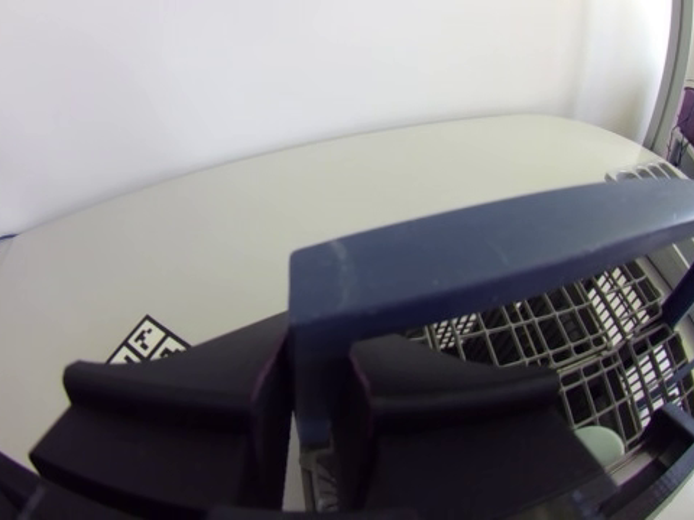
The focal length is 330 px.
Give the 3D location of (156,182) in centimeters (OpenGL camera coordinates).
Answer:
(-30.4, 12.2, -45.2)

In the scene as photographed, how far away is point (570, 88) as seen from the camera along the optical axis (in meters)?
0.62

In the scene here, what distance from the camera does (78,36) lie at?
24.7 cm

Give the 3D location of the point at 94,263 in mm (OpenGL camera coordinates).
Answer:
(-321, -11, -330)

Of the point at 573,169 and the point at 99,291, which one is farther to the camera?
the point at 573,169

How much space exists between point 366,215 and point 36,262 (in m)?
0.49

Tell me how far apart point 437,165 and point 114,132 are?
0.48 meters

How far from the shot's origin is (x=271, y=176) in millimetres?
436

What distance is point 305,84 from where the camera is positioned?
0.44m

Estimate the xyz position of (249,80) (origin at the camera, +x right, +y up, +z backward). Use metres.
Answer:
(-0.136, 0.259, -0.405)

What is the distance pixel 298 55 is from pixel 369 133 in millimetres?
176

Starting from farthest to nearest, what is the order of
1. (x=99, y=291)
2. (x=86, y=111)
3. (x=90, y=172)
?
(x=90, y=172) → (x=86, y=111) → (x=99, y=291)

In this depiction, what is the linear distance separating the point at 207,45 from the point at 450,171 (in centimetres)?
38.5

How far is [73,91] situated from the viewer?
0.970ft

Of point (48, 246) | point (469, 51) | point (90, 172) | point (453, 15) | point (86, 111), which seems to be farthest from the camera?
point (469, 51)

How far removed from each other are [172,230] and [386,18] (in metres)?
0.44

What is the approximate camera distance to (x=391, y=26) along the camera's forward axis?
16.30 inches

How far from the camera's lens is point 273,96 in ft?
1.43

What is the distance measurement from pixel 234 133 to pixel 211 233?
190mm

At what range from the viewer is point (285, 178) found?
43.3 cm

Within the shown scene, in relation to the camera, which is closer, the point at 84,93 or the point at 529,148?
the point at 84,93

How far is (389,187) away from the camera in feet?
1.36

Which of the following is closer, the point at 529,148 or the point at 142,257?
the point at 142,257
